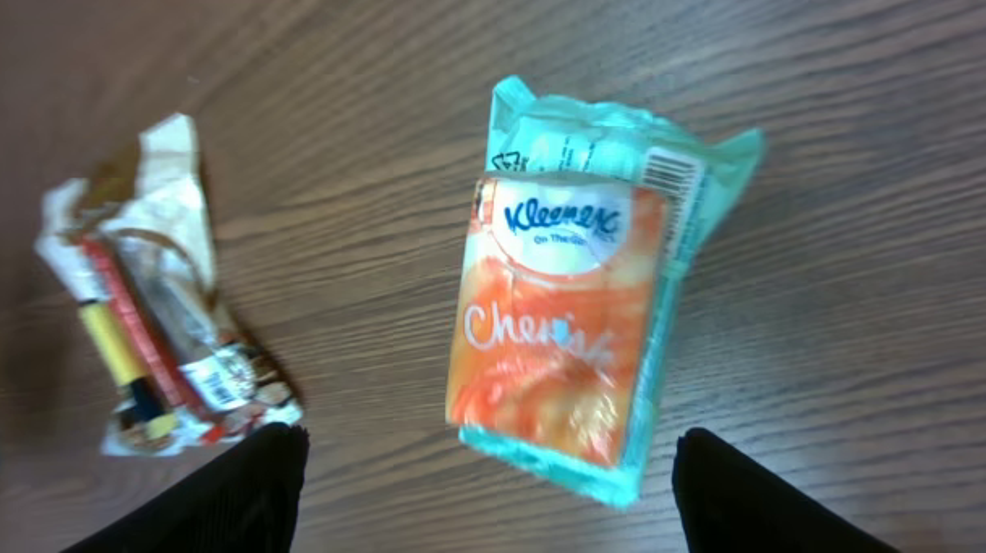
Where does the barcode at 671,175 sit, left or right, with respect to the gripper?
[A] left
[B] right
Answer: [B]
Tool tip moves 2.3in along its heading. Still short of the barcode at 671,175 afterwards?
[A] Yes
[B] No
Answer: [A]
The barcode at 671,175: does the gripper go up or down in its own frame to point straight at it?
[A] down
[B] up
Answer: [B]
